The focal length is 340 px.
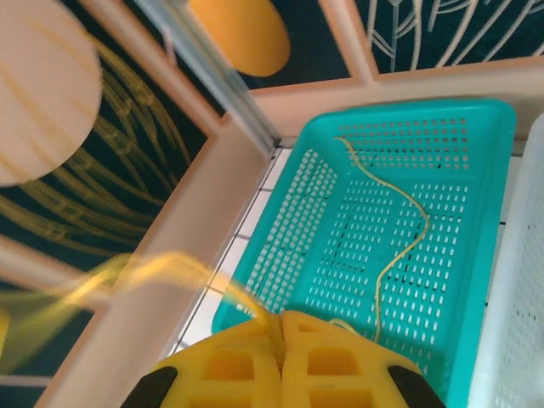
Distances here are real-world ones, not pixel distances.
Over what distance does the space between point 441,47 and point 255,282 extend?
1.190 feet

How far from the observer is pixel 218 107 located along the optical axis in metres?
0.63

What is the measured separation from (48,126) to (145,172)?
5.86 inches

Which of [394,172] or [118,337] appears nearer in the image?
[394,172]

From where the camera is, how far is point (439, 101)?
0.40 metres

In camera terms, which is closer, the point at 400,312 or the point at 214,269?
the point at 400,312

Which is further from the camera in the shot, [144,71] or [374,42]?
[144,71]

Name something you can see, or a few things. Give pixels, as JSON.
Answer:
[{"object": "thin yellow cable", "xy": [427, 224]}]

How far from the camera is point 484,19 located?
0.35 metres

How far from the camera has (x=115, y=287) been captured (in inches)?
20.91

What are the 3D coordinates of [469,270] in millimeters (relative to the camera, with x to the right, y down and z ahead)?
(179, 57, 301)

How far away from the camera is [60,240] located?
18.33 inches

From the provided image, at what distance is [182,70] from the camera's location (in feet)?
1.85

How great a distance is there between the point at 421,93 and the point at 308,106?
19.8cm

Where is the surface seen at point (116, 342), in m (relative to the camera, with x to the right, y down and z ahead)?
(-0.253, 0.218, 0.541)

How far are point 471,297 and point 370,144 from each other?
26.8cm

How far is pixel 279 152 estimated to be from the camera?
69.3cm

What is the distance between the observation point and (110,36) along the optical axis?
0.47m
